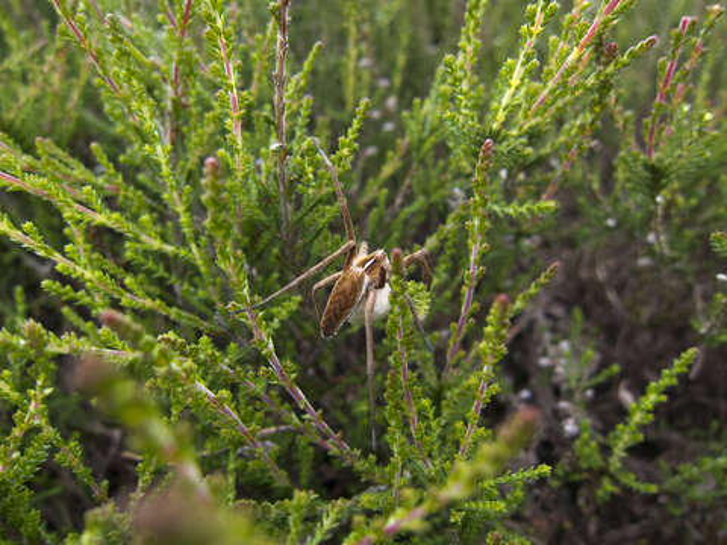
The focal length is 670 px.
Prompt: is the camera less than 170 millimeters away from the spider at [355, 286]
(Y/N)
Response: Y.

Prompt: Which has more distance from the camera: the point at [15, 468] or the point at [20, 118]?
Response: The point at [20, 118].

Prompt: Is the point at [371, 267] less than 80 millimeters away from where the picture was taken? (Y/N)
Response: N.

Prompt: Estimate the camera's range to the heather stem at [300, 394]. Use millimeters.
Response: 96 millimeters.

Prompt: Work out how far the point at [561, 64] is from the camera's viewpoint. Use millimeters.
Response: 103 millimeters.

